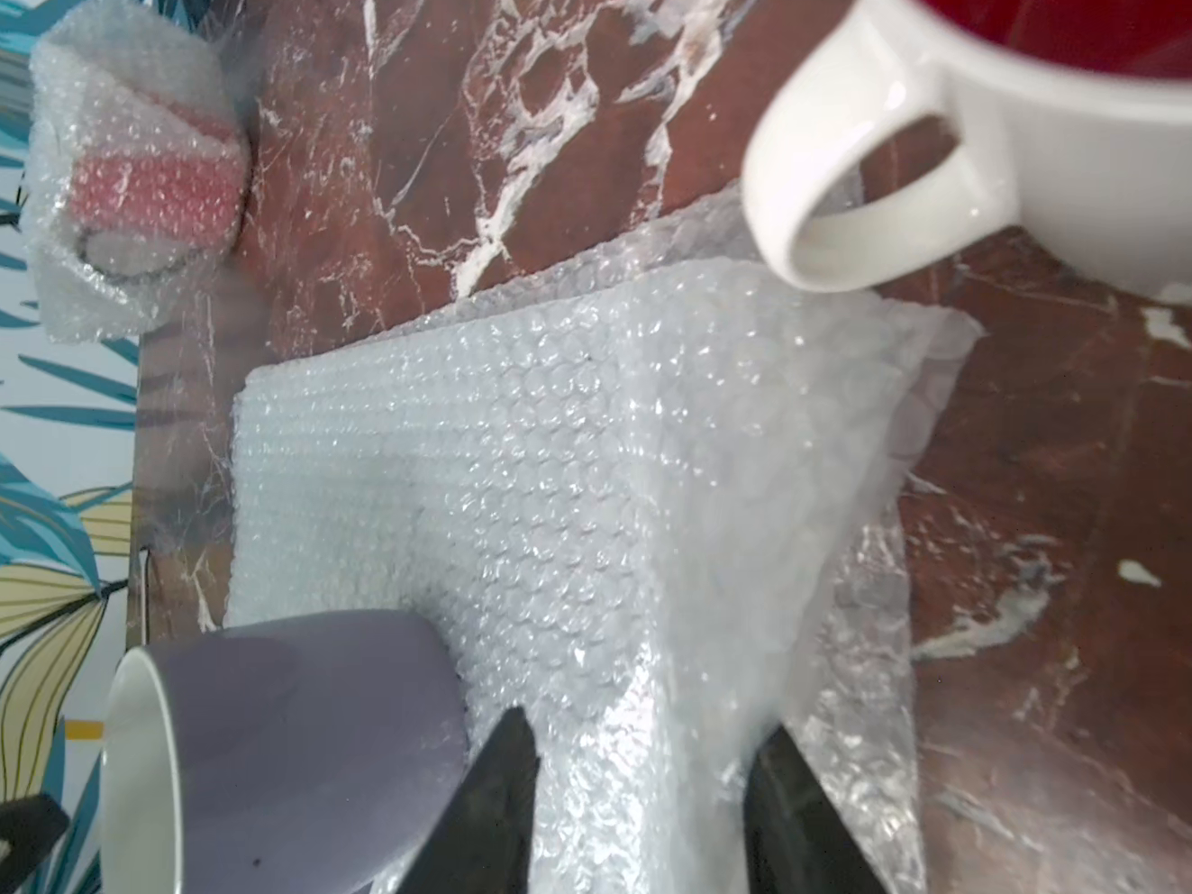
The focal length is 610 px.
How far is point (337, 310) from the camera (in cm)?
31.6
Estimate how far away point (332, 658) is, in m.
0.198
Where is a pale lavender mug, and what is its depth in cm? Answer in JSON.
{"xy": [285, 744], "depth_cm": 17.3}
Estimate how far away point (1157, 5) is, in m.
0.107
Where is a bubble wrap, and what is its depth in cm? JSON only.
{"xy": [135, 166], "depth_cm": 35.8}
